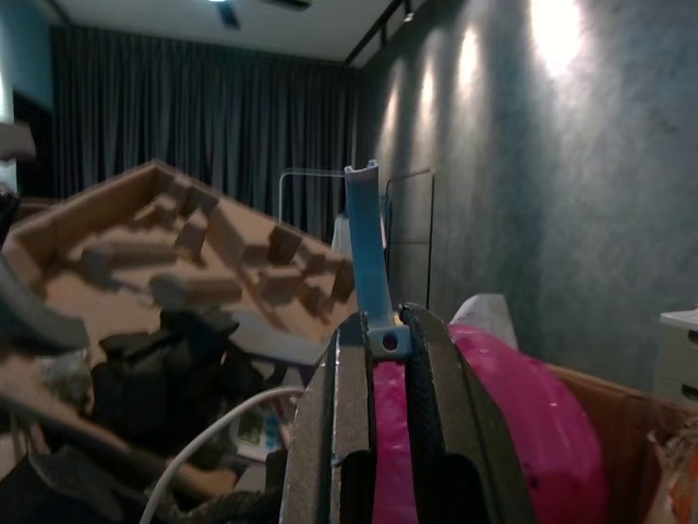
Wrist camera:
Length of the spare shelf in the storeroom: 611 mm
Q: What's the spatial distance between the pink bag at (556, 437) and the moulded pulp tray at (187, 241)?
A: Straight line: 40.0 centimetres.
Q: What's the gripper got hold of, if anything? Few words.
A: A thin blue strip
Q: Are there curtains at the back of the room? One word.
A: Yes
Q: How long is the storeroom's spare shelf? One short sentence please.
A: The spare shelf is 611 mm long.
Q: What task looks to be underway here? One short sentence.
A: The gripper seems to be picking up or moving an item among a clutter of packaging and other things.
